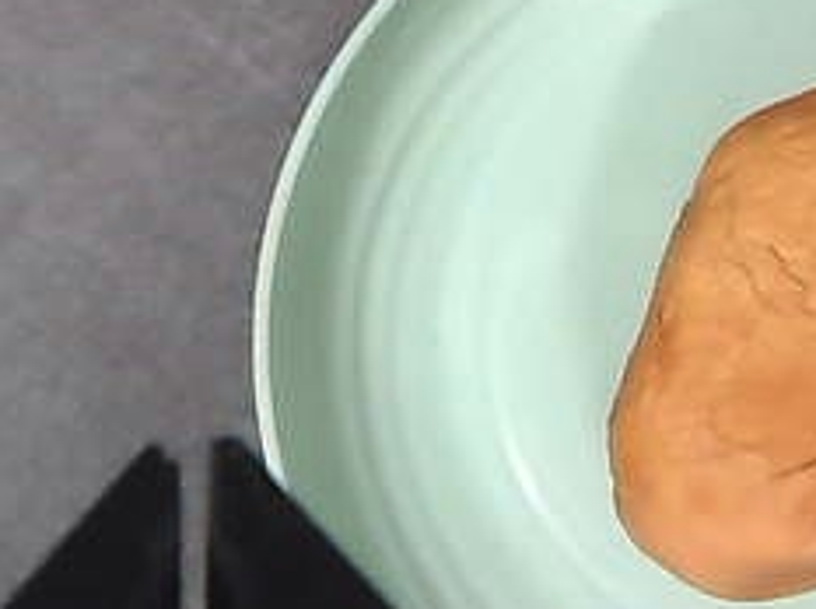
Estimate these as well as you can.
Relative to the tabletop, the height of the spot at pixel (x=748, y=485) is 50 mm.
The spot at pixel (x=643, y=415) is 48 mm above the tabletop.
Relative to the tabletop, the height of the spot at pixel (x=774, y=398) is 54 mm.
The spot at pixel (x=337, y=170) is 20 mm above the tabletop.
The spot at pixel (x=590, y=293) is 0 mm above the tabletop.
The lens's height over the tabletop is 314 mm.
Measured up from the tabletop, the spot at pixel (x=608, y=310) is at 0 mm.
